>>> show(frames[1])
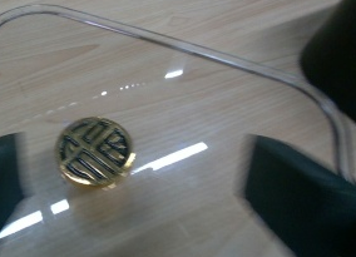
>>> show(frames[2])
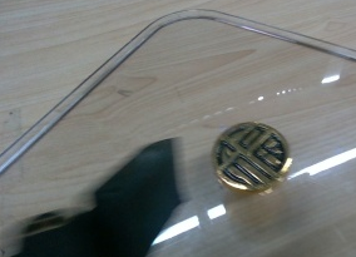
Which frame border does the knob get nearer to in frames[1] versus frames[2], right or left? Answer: left
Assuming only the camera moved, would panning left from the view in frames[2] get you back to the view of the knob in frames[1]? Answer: no
